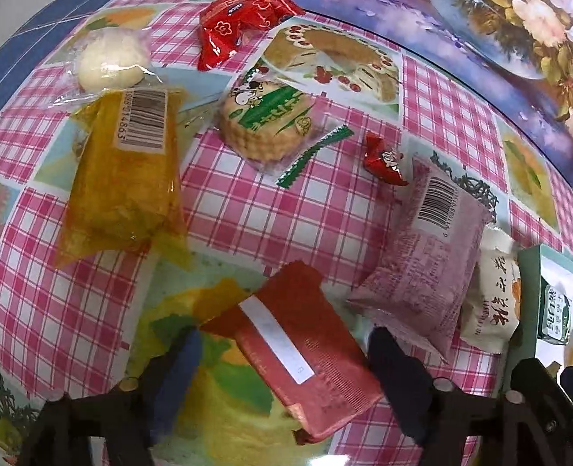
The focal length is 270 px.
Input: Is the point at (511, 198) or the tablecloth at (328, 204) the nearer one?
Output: The tablecloth at (328, 204).
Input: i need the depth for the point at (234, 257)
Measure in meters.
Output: 0.131 m.
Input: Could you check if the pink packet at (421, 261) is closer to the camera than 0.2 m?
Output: Yep.
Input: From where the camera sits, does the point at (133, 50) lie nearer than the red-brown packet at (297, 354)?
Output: Nope.
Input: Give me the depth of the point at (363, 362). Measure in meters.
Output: 0.098 m.
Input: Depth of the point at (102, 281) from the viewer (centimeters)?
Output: 11.5 cm.
